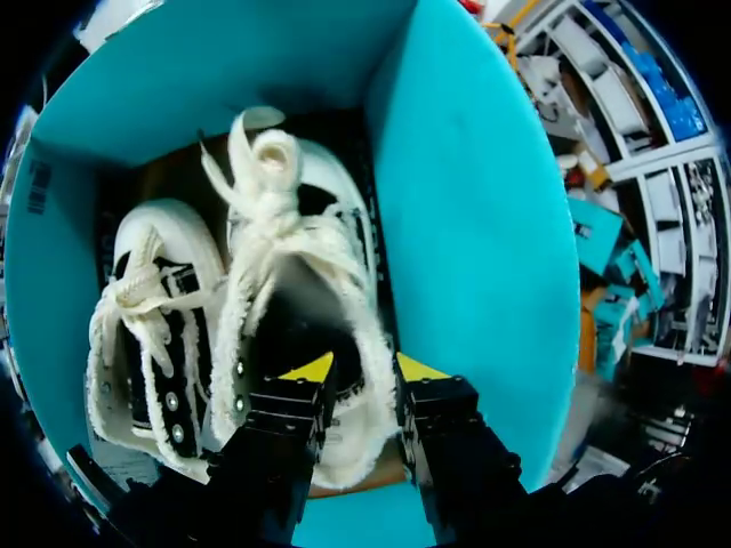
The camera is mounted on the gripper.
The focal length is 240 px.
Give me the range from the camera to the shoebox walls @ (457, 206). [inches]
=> 3.7 in.
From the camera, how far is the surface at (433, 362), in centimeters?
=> 12.9 cm, roughly.
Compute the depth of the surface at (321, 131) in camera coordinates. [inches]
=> Depth: 6.9 in.
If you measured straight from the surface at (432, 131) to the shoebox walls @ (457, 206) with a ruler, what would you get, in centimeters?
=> Best guess: 3.9 cm.
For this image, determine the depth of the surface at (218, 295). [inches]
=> The camera is 5.5 in from the surface at (218, 295).
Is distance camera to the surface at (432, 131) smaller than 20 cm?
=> Yes.
